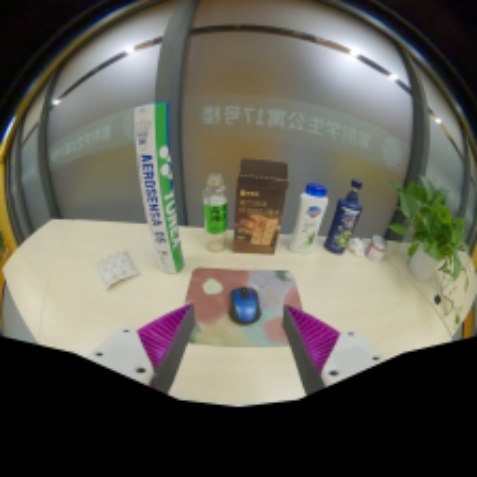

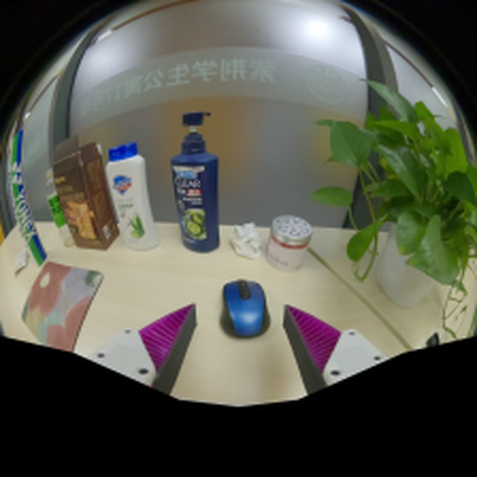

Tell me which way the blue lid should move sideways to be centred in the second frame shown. right
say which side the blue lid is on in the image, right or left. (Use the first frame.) right
